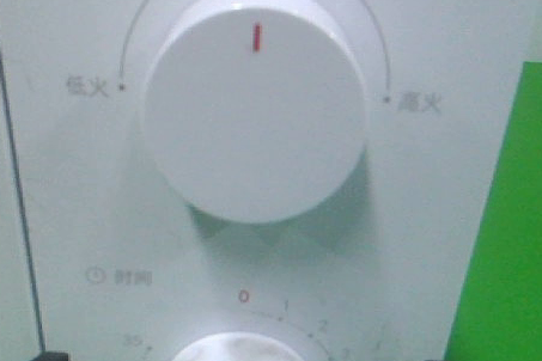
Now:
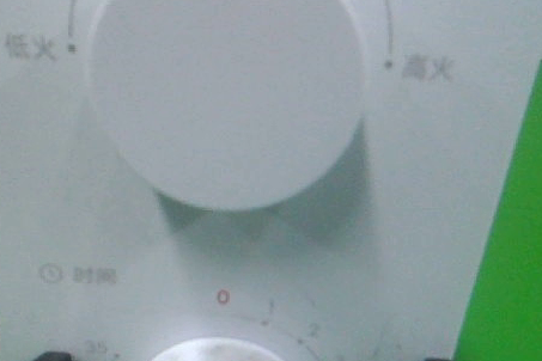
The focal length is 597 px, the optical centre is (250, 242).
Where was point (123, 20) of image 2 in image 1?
[171, 71]
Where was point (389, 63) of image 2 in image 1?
[387, 99]
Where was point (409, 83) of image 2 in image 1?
[405, 114]
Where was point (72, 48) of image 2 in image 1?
[122, 87]
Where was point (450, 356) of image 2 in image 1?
[444, 350]
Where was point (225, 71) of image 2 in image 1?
[252, 110]
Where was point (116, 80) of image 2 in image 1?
[164, 118]
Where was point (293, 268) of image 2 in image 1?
[305, 271]
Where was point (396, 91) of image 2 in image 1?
[394, 121]
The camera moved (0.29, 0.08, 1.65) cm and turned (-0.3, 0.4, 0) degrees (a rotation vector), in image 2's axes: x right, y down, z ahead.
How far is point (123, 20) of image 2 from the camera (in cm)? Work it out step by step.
Match in image 1: (171, 71)
Lens distortion: small
Corrected for the turn = (171, 71) rotated by (0.3, -0.4, 0) degrees = (167, 67)
Shift in y = 67 − 20 = 47 px
Pixels from centre = 67 − 242 = -175 px
Depth = (focal length × move down − pixels from centre × move ahead) ÷ shift = (597 × 0.08 − (-175) × 1.65) ÷ 47 = (47.76 − (-288.75)) ÷ 47 = 336.51 ÷ 47 = 7.2 cm
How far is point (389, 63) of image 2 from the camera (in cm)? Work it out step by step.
Match in image 1: (387, 99)
Lens distortion: small
Corrected for the turn = (387, 99) rotated by (0.3, -0.4, 0) degrees = (383, 96)
Shift in y = 96 − 63 = 33 px
Pixels from centre = 96 − 242 = -146 px
Depth = (focal length × move down − pixels from centre × move ahead) ÷ shift = (597 × 0.08 − (-146) × 1.65) ÷ 33 = (47.76 − (-240.9)) ÷ 33 = 288.66 ÷ 33 = 8.7 cm
